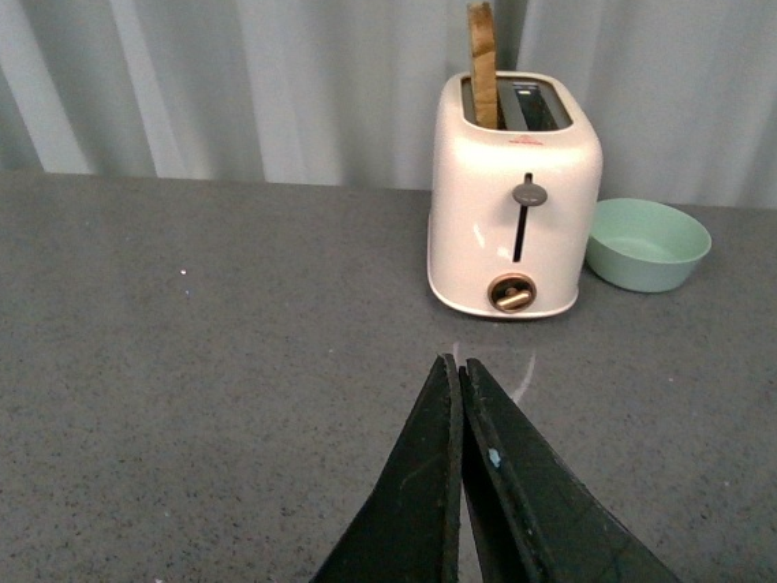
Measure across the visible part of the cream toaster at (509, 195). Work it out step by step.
Physical size ≈ 12.9 cm
Edge pixels: (432, 190), (596, 202)
Apparent size = √((596 - 432)² + (202 - 190)²) = 164 px
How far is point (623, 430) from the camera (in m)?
0.387
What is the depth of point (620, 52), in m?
0.589
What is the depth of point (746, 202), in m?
0.681
